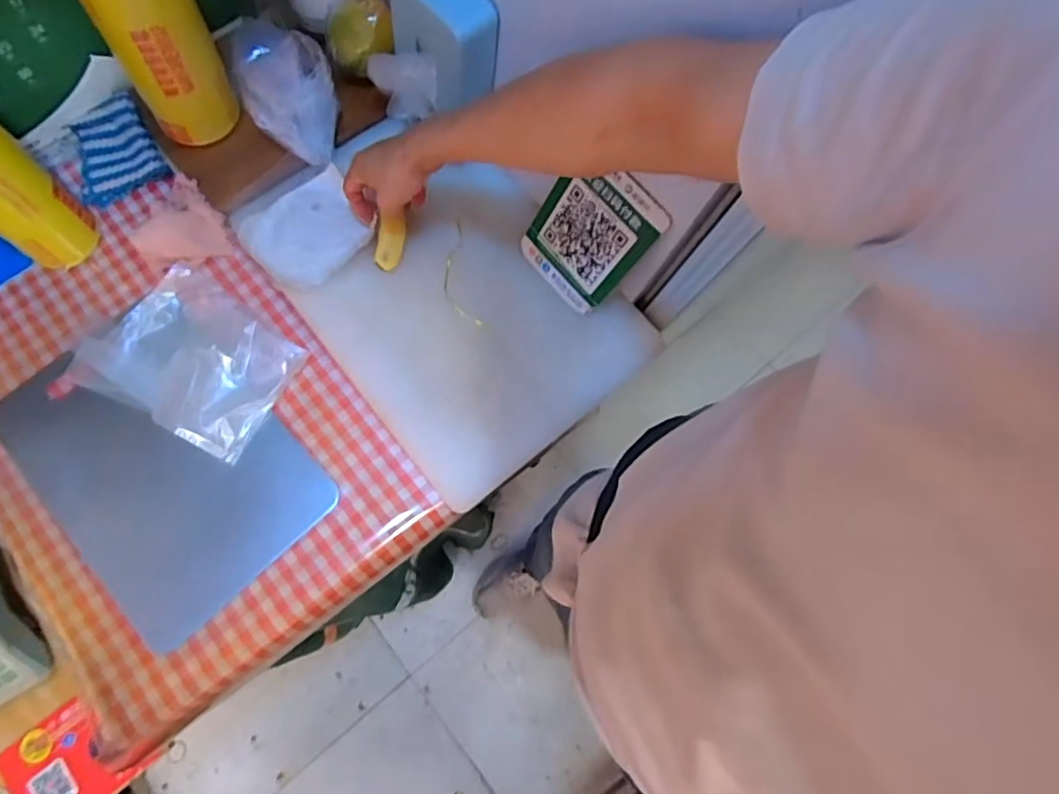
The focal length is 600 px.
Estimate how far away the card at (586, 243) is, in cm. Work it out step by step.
Opposite edges: (636, 179), (546, 280)
Real size: about 14.2 cm
Size in the image = sqrt((636 - 546)^2 + (280 - 179)^2) = 135 px
Distance from the camera = focal length * real size / size in the image = 600 * 14.2 / 135 = 63.1 cm
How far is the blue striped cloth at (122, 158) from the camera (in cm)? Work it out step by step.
Opposite edges: (90, 113), (134, 192)
Real size: about 11.3 cm
Size in the image = sqrt((134 - 90)^2 + (192 - 113)^2) = 90 px
Distance from the camera = focal length * real size / size in the image = 600 * 11.3 / 90 = 75.3 cm
